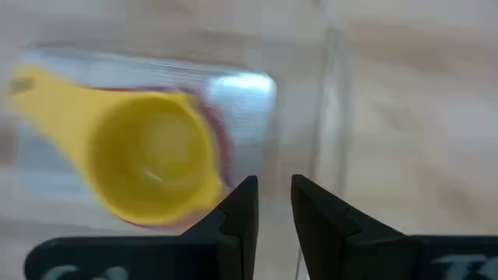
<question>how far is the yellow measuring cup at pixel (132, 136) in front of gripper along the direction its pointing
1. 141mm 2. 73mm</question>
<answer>2</answer>
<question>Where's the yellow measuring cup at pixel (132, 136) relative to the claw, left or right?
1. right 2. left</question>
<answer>2</answer>
